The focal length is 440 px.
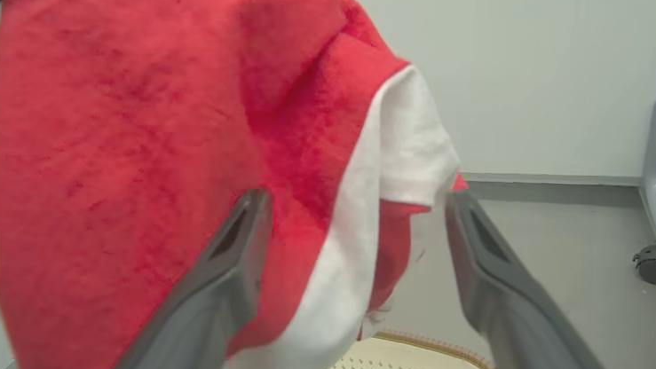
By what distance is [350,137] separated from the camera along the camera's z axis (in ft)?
0.38

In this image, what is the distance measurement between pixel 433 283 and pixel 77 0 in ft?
2.38

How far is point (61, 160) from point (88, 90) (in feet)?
0.06

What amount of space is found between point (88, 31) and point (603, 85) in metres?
0.79

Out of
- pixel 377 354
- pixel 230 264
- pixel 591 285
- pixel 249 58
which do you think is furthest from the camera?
pixel 591 285

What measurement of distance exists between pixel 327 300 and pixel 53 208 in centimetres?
6.9

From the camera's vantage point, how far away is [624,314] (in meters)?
0.62

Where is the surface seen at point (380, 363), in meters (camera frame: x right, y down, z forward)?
(0.063, 0.212, 0.522)

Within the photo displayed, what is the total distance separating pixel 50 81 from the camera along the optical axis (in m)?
0.10

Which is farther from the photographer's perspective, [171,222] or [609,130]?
[609,130]

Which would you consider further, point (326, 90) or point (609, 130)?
point (609, 130)

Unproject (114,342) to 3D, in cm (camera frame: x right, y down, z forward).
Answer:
(-4.7, 3.5, 9.9)

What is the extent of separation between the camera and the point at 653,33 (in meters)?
0.63

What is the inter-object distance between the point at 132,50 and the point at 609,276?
77.8cm

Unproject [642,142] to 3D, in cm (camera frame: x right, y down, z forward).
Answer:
(53.6, -7.1, 71.6)

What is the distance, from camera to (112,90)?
10.5 cm

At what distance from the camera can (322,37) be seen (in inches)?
4.66

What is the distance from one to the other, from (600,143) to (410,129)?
774 millimetres

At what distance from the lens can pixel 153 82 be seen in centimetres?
10.4

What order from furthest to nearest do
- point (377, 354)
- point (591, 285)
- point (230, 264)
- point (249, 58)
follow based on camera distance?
point (591, 285) > point (377, 354) > point (249, 58) > point (230, 264)

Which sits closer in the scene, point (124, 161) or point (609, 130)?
point (124, 161)

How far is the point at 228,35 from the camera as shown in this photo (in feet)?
0.34

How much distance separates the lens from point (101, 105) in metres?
0.10
